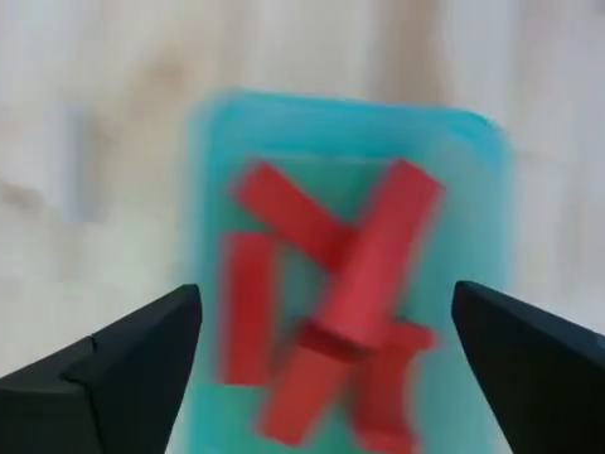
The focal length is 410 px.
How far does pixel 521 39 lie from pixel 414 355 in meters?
0.192

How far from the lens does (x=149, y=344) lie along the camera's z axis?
0.246 ft

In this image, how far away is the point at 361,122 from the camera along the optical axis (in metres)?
0.182

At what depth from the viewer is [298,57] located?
0.725 ft

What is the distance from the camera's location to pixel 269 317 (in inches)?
8.03

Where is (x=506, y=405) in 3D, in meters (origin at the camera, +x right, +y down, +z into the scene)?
(0.042, 0.037, 0.086)

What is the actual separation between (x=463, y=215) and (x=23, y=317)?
0.730ft

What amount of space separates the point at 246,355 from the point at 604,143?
0.791 feet

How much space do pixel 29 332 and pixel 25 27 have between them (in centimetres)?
15.2

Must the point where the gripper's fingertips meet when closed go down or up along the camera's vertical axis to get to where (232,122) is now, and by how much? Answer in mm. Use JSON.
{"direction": "up", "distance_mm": 65}

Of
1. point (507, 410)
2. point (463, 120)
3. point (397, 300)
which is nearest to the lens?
point (507, 410)

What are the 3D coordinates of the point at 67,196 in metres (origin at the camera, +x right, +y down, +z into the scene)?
(-0.118, -0.015, 0.199)

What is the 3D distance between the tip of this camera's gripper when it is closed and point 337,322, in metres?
0.075

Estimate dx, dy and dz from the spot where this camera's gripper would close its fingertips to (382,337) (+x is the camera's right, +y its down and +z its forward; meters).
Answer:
(0.031, 0.031, 0.081)

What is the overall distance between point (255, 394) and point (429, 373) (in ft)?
0.293

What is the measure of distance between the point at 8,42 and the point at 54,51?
0.073 ft

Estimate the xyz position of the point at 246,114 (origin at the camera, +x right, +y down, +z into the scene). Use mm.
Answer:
(-24, -47, 170)

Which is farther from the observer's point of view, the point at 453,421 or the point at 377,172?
the point at 377,172

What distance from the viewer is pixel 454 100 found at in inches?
9.21

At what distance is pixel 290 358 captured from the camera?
0.189m

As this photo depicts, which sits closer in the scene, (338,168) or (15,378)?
(15,378)

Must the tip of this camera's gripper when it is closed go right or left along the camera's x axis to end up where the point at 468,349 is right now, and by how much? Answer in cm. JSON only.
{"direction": "right", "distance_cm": 3.4}

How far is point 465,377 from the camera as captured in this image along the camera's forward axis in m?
0.183

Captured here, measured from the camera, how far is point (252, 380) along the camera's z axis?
0.194 metres

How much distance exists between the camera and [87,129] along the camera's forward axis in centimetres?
20.2

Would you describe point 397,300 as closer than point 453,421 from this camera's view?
No

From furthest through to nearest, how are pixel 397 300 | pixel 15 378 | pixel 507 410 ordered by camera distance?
pixel 397 300 > pixel 507 410 > pixel 15 378
